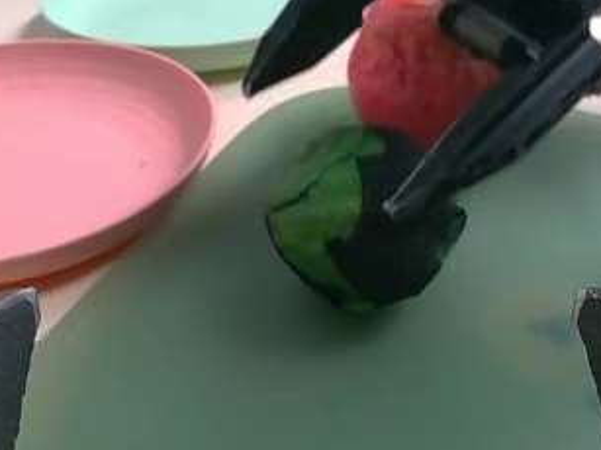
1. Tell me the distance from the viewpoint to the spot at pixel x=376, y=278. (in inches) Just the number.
9.1
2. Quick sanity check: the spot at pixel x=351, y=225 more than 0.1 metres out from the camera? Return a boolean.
true
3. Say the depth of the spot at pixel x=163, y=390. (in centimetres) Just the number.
23.2
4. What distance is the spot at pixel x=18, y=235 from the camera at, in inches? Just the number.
11.7
